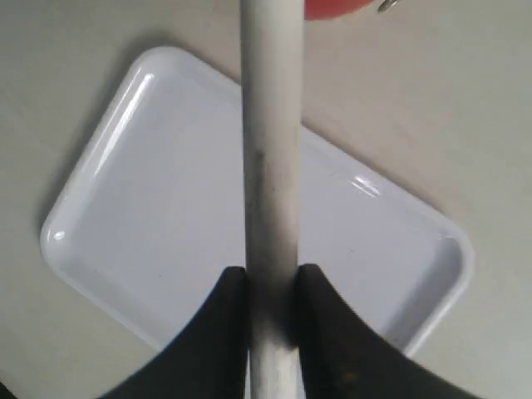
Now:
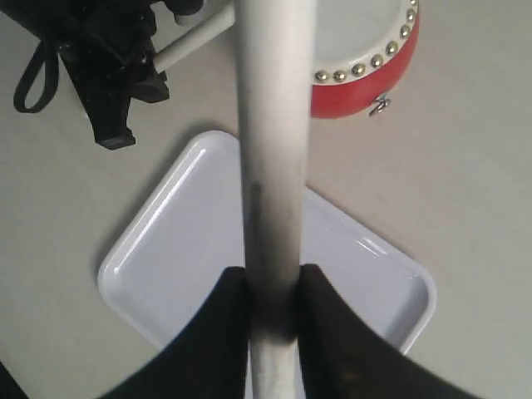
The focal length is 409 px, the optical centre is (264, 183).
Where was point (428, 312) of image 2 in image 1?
[460, 280]
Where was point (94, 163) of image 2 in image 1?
[18, 97]
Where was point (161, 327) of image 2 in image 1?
[126, 298]
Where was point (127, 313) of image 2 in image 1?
[84, 283]
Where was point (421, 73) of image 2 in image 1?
out of view
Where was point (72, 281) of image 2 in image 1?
[17, 246]
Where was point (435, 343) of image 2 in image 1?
[466, 314]
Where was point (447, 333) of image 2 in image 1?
[484, 302]
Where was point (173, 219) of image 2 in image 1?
[126, 168]
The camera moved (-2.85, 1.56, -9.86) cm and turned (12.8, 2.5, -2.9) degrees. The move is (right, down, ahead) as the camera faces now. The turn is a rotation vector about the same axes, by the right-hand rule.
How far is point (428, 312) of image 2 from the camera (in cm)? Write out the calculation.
In image 1: (460, 280)
Lens distortion: small
Corrected for the turn = (460, 280) rotated by (-12.8, -2.5, 2.9) degrees = (446, 391)
Shift in y = 391 - 312 = 79 px
Pixels from centre = 391 - 183 = 208 px
Depth = (focal length × move down - pixels from centre × move ahead) / shift = (409 × 1.56 - 208 × (-9.86)) / 79 = (638.04 - (-2050.88)) / 79 = 2688.92 / 79 = 34.0 cm
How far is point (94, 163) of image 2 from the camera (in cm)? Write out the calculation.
In image 1: (18, 97)
Lens distortion: small
Corrected for the turn = (18, 97) rotated by (-12.8, -2.5, 2.9) degrees = (2, 176)
Shift in x = 2 - 94 = -92 px
Pixels from centre = 2 - 264 = -262 px
Depth = (focal length × move right - pixels from centre × move ahead) / shift = (409 × (-2.85) - (-262) × (-9.86)) / (-92) = (-1165.65 - 2583.32) / (-92) = -3748.97 / (-92) = 40.7 cm
